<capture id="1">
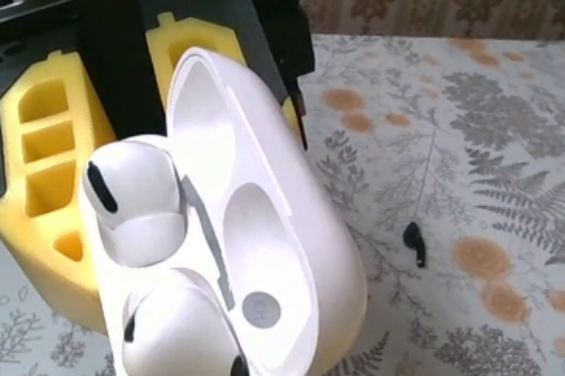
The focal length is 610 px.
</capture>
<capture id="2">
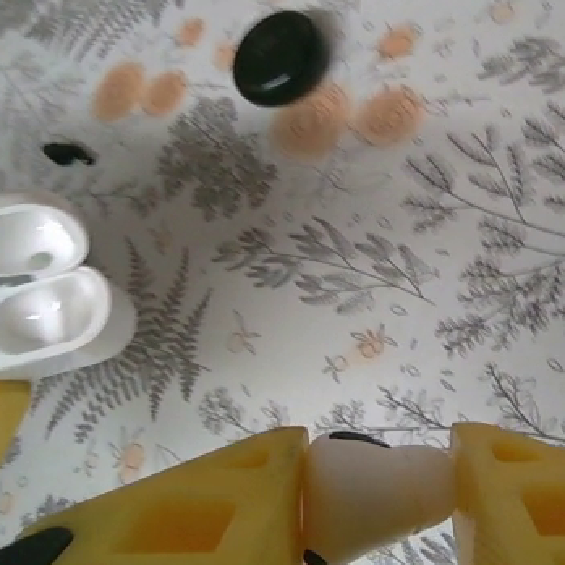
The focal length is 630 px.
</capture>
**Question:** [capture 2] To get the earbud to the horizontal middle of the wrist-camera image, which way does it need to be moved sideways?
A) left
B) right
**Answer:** A

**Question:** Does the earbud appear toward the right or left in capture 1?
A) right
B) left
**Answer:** B

